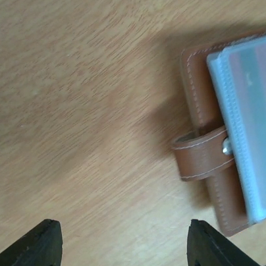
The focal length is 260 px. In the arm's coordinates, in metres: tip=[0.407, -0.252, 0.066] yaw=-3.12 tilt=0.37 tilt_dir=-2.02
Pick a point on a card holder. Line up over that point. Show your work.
Card holder: at (201, 79)
Where the gripper would land: (109, 190)
Gap right in the picture ≈ 0.042 m
Gap up in the picture ≈ 0.061 m
Picture right, in the arm's axes = (cos(yaw), sin(yaw)) = (cos(-3.12), sin(-3.12)) = (-1.000, -0.022)
Picture up, in the arm's axes = (-sin(yaw), cos(yaw)) = (0.022, -1.000)
Move = gap right * picture right + gap up * picture up = 0.042 * (-1.000, -0.022) + 0.061 * (0.022, -1.000) = (-0.041, -0.062) m
Goal = tip + move = (0.407, -0.252) + (-0.041, -0.062) = (0.366, -0.314) m
Length of the move = sqrt((-0.041)^2 + (-0.062)^2) = 0.074 m
Lined up already (within 0.02 m)? 0.074 >= 0.02, so no
